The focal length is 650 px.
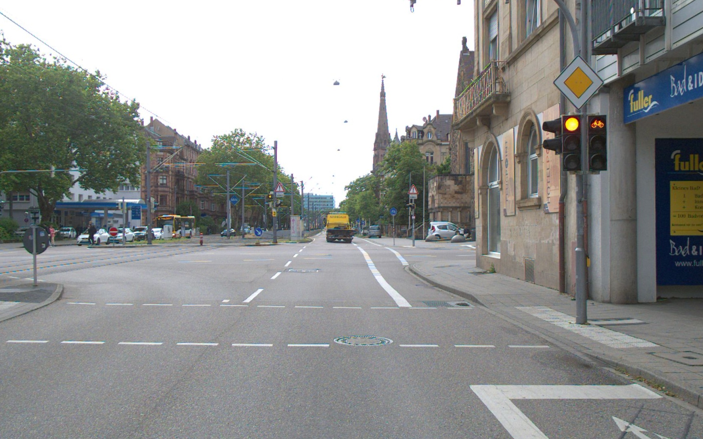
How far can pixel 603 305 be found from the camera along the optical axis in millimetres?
11950

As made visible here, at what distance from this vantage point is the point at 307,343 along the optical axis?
27.1 feet

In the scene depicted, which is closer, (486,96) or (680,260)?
(680,260)

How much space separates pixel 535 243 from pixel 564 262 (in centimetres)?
217

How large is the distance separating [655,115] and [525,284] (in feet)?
15.8

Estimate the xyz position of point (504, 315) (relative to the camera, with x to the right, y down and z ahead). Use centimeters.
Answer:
(260, 156, 1110)

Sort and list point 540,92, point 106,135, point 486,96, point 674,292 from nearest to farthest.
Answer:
point 674,292 → point 540,92 → point 486,96 → point 106,135

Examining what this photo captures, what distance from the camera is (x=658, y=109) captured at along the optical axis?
10.9 metres

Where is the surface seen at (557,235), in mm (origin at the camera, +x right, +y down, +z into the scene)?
(4473, 332, 14209)

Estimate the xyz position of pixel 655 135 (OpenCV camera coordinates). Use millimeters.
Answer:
(5732, -1506, 12366)

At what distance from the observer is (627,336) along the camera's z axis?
8.78 metres

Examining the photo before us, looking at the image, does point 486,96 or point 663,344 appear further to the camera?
point 486,96

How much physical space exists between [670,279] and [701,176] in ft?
6.42

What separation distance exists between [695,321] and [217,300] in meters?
8.37

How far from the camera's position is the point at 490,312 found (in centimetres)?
1155

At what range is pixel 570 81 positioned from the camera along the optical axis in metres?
10.0

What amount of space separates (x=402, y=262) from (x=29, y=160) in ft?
172

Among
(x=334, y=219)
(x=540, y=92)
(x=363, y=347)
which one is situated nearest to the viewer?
(x=363, y=347)

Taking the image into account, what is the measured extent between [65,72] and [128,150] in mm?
11706

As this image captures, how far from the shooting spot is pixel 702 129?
12.4 meters

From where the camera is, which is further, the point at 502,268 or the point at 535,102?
the point at 502,268

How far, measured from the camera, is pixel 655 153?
12353mm

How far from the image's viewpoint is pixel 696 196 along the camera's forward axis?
12.4 metres
